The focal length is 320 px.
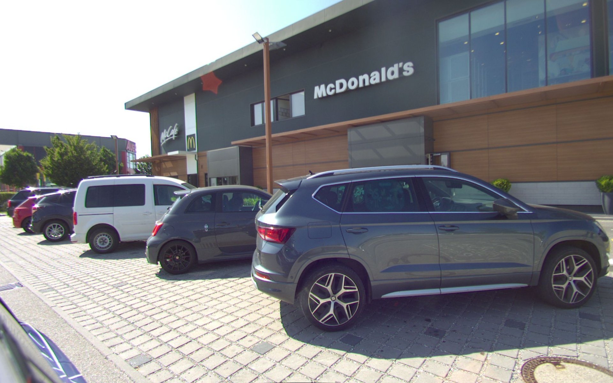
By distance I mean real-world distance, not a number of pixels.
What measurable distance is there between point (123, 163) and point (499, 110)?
71.9 meters

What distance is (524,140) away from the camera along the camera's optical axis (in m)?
11.6

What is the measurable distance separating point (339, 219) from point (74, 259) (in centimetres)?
702

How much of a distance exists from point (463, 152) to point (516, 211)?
10.8 m

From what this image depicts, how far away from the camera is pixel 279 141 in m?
19.5

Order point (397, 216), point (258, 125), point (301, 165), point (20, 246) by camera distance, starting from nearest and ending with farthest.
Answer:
point (397, 216) → point (20, 246) → point (301, 165) → point (258, 125)

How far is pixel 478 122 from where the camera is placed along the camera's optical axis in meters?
12.6

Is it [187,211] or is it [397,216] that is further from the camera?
[187,211]

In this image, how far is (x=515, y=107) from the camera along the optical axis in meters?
11.8

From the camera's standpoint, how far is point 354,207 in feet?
10.7

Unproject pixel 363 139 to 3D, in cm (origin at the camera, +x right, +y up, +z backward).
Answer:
(281, 226, -1456)

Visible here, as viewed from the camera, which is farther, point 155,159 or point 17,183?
point 17,183

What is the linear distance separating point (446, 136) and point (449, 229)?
11.4 m

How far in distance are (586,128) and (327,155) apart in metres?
10.5

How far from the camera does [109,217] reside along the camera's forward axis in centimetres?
757

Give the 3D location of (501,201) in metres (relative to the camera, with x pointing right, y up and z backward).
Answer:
(1.99, -0.11, -3.18)

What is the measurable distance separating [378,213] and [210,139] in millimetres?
22703

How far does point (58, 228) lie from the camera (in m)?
9.74

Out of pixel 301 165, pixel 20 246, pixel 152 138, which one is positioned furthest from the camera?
pixel 152 138

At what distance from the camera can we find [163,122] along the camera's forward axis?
2867cm

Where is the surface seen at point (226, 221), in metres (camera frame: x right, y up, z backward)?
(-1.32, -0.53, -5.64)

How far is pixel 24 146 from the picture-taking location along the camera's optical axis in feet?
182

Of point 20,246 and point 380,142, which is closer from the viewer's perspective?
point 20,246
